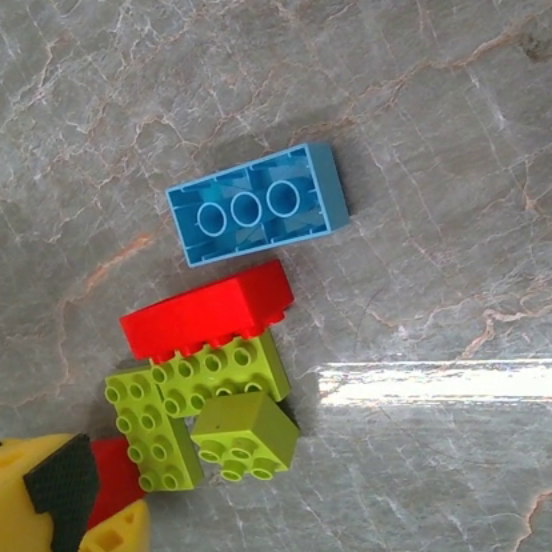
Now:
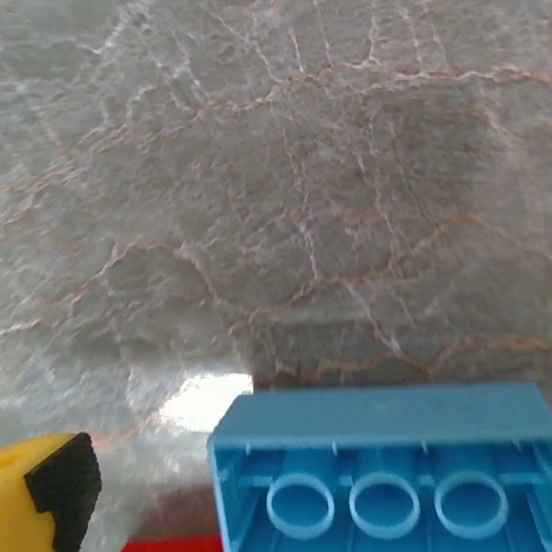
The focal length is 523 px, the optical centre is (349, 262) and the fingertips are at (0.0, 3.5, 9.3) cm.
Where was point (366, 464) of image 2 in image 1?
[235, 189]
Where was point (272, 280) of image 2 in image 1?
[204, 123]
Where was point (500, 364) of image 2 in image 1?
[317, 140]
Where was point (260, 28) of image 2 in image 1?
out of view
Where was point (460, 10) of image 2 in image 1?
out of view
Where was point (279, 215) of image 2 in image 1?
[200, 88]
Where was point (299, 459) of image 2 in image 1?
[207, 194]
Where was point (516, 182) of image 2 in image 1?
[299, 36]
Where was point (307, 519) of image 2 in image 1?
[215, 226]
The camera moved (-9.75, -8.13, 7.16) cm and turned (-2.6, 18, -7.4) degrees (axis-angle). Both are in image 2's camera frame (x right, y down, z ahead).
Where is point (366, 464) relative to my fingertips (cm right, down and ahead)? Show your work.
Match in image 1: (235, 189)
Lens distortion: small
Corrected for the turn = (235, 189) rotated by (2.6, -18, 7.4) degrees = (56, 126)
Disparity in y = 126 - 464 = -338 px
Pixels from centre = 126 - 262 = -136 px
Depth = (focal length × move down - pixels from centre × move ahead) / disparity = (523 × (-8.13) - (-136) × 7.16) / (-338) = (-4251.99 - (-973.76)) / (-338) = -3278.23 / (-338) = 9.7 cm
Right of the camera = (x - centre x) × depth / focal length = (366 - 349) × 9.7 / 523 = 0.3 cm
Down from the camera = (y - centre y) × depth / focal length = (464 - 262) × 9.7 / 523 = 3.7 cm
Offset = (right, down, depth) - fingertips = (0.3, 3.7, 9.7) - (0.0, 3.5, 9.3) = (0.3, 0.2, 0.4) cm
Between the fingers? yes
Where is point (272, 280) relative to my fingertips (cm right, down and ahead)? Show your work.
Match in image 1: (204, 123)
Lens distortion: small
Corrected for the turn = (204, 123) rotated by (2.6, -18, 7.4) degrees = (25, 42)
Disparity in x = 25 - 272 = -247 px
Pixels from centre = 25 - 349 = -324 px
Depth = (focal length × move right - pixels from centre × move ahead) / disparity = (523 × (-9.75) - (-324) × 7.16) / (-247) = (-5099.25 - (-2319.84)) / (-247) = -2779.41 / (-247) = 11.3 cm
Right of the camera = (x - centre x) × depth / focal length = (272 - 349) × 11.3 / 523 = -1.7 cm
Down from the camera = (y - centre y) × depth / focal length = (280 - 262) × 11.3 / 523 = 0.4 cm
Offset = (right, down, depth) - fingertips = (-1.7, 0.4, 11.3) - (0.0, 3.5, 9.3) = (-1.7, -3.1, 2.0) cm
Between the fingers? no
